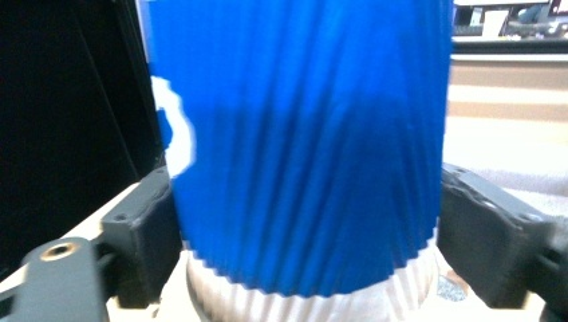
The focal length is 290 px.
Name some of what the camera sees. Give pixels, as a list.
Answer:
- blue cup (295, 141)

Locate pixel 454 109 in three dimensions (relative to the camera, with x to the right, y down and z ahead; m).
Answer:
(0.772, -0.230, 1.303)

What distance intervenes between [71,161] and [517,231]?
51.93 inches

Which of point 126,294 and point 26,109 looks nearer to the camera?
point 126,294

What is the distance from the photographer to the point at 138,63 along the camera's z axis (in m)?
1.223

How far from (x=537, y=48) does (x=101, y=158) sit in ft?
5.043

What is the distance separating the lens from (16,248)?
96.4 centimetres

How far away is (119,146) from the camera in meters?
1.262

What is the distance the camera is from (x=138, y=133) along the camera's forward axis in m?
1.330

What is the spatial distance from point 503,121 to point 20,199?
1872 mm

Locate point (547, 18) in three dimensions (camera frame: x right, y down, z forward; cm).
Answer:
(118.1, -63.7, 129.9)

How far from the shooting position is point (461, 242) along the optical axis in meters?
0.074

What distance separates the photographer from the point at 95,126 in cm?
114.8

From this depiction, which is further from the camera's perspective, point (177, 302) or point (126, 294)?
point (177, 302)

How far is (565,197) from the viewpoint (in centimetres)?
132.1

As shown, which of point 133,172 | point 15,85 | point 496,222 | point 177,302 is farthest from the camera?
point 133,172

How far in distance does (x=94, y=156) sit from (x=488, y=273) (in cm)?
135.7

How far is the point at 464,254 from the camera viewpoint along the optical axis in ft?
0.242
